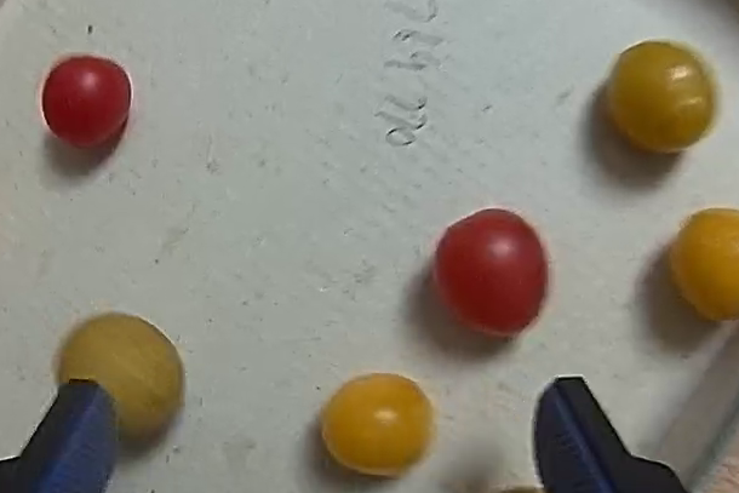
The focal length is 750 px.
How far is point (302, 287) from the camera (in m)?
0.160
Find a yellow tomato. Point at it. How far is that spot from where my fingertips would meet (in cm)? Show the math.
Where the fingertips would meet: pixel (328, 407), depth ≈ 12.9 cm
Yellow tomato: pixel (377, 426), depth ≈ 13.5 cm
Ahead = object depth − fingertip depth = 13.5 − 12.9 = 0.6 cm
Right of the fingertips ≈ 0.9 cm
Down from the fingertips ≈ 0.6 cm
Distance = √(ahead² + right² + down²) = √(0.6² + 0.9² + 0.6²) = 1.2 cm
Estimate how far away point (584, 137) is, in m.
0.152
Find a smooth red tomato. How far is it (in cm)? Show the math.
Location: (492, 269)
Edge pixels: (491, 208), (491, 334)
Size in the image = 334 − 208 = 126 px
Real size ≈ 2.4 cm
Distance from the camera = focal length × real size / size in the image = 750 × 2.4 / 126 = 14.3 cm
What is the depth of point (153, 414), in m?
0.147
